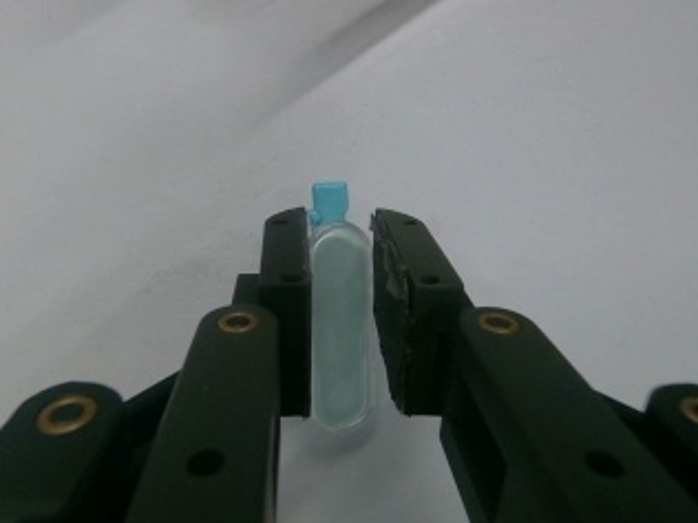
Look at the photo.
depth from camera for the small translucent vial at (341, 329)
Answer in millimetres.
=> 101 mm
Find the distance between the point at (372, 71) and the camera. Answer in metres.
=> 0.159 m
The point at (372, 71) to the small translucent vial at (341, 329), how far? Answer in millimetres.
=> 96 mm
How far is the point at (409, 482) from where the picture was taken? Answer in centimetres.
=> 11.8 cm
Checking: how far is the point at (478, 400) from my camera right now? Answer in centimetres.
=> 7.0 cm
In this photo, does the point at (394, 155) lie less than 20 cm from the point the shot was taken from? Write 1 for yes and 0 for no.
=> 1
